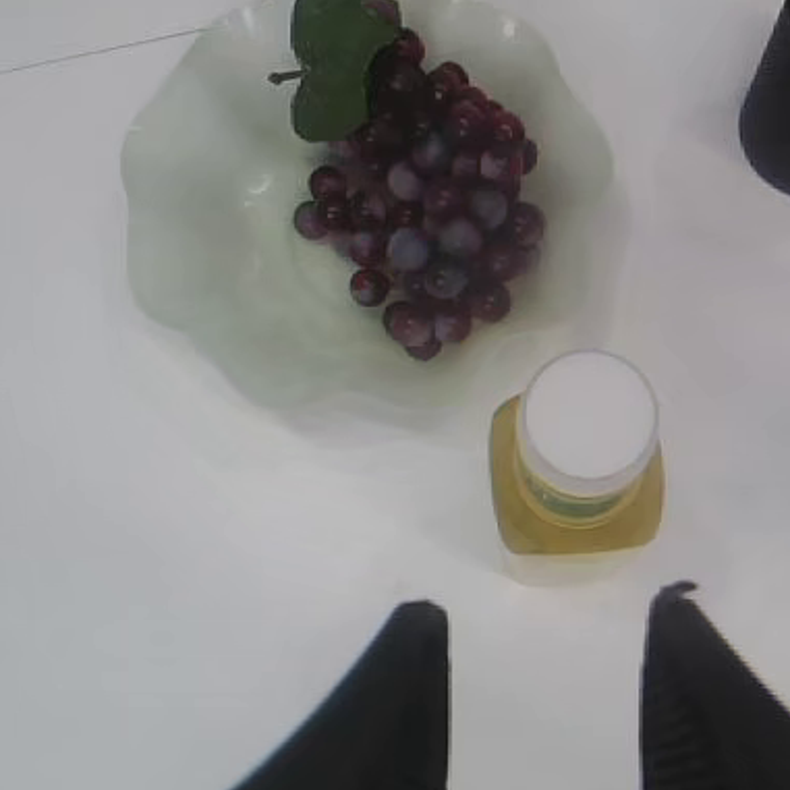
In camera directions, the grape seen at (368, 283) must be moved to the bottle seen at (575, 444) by 87 millimetres to the right, 68 millimetres down and 195 millimetres back.
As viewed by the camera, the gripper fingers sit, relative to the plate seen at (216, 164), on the right.
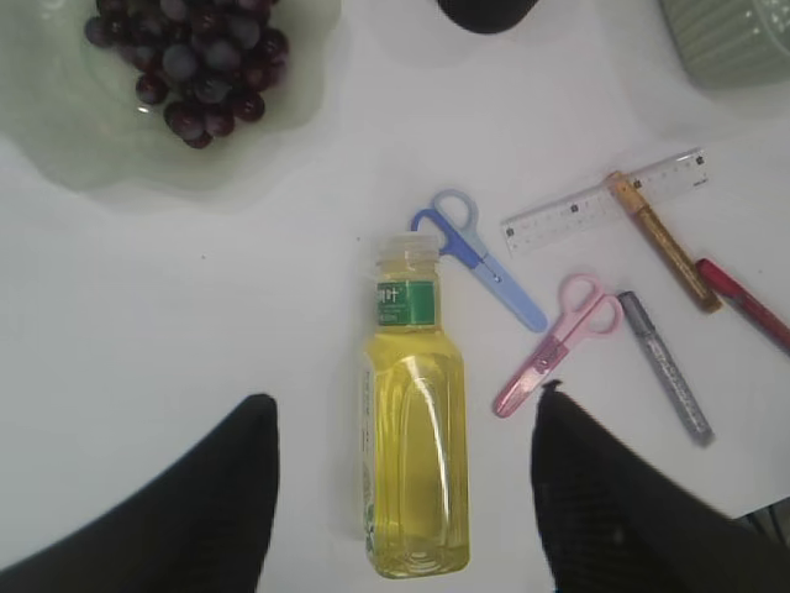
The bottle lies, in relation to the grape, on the right side of it in the image.
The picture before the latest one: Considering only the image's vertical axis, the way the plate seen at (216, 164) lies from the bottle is up.
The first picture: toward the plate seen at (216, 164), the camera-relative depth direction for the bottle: farther
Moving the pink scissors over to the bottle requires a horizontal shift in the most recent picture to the left.
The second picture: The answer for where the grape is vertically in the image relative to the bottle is up.
